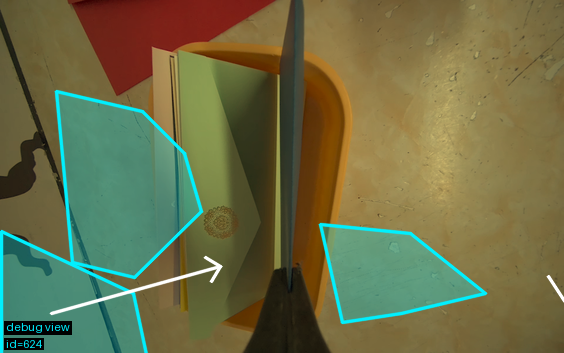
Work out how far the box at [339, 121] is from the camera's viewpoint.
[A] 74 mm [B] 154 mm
[B] 154 mm
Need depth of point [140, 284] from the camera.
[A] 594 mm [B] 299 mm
[B] 299 mm
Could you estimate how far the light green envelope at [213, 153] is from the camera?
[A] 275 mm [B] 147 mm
[B] 147 mm
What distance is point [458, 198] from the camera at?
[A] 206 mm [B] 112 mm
[A] 206 mm
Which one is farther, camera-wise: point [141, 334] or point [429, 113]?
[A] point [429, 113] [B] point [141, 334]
[B] point [141, 334]
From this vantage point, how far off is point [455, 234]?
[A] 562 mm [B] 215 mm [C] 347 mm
[B] 215 mm
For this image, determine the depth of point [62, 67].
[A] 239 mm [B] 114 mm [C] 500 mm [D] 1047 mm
[A] 239 mm
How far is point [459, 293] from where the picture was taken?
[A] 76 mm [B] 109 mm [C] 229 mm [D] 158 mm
[C] 229 mm
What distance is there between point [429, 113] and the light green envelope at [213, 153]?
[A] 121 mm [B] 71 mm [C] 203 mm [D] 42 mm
[C] 203 mm
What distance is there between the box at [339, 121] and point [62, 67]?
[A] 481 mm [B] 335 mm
[B] 335 mm
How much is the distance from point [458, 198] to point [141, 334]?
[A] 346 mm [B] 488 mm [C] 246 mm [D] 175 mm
[B] 488 mm
